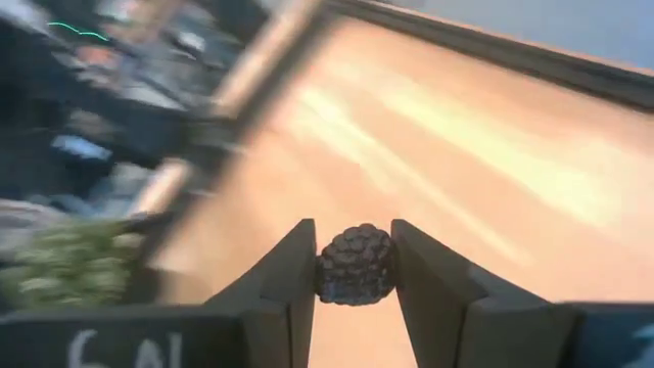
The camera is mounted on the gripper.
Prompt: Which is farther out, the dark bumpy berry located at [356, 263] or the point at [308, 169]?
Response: The point at [308, 169].

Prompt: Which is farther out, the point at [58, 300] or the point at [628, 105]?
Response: The point at [58, 300].

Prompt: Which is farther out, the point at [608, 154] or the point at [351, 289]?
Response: The point at [608, 154].

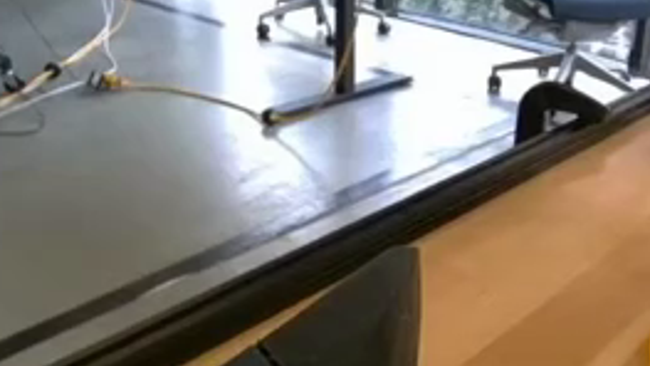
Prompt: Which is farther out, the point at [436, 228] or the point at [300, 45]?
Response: The point at [300, 45].

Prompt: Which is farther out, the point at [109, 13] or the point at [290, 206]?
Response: The point at [109, 13].

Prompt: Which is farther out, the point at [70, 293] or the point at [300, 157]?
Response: The point at [300, 157].

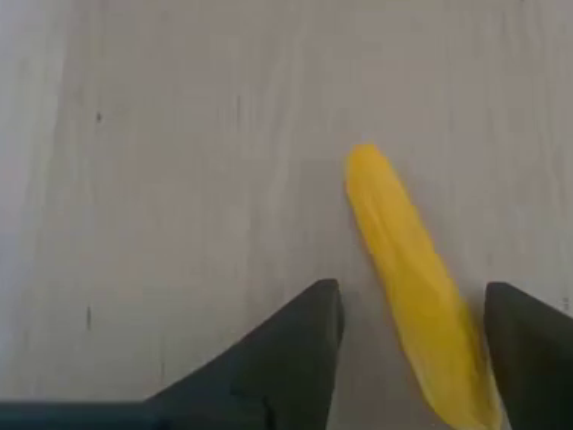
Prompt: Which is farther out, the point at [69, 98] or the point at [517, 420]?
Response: The point at [69, 98].

